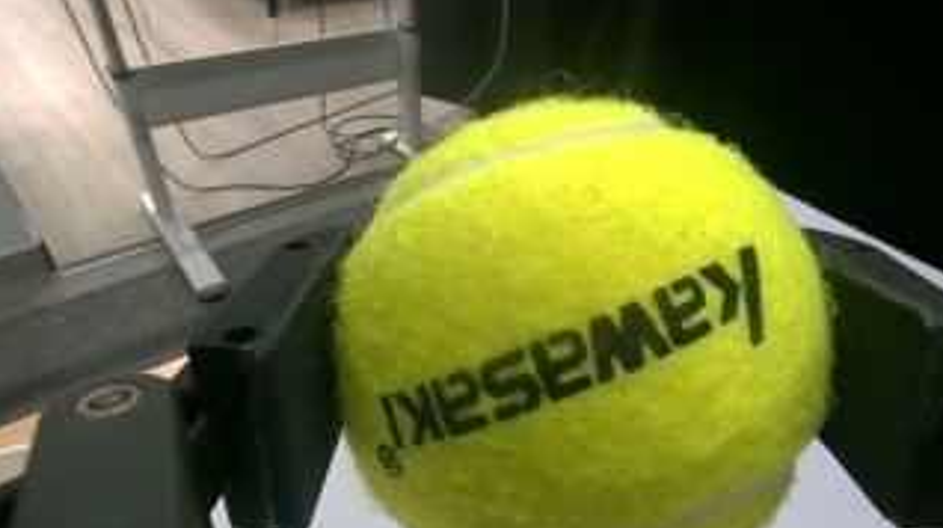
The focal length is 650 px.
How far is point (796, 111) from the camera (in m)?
1.315
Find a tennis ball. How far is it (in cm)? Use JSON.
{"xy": [582, 307], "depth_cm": 5.7}
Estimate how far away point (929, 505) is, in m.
0.075
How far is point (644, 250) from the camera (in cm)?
5.8
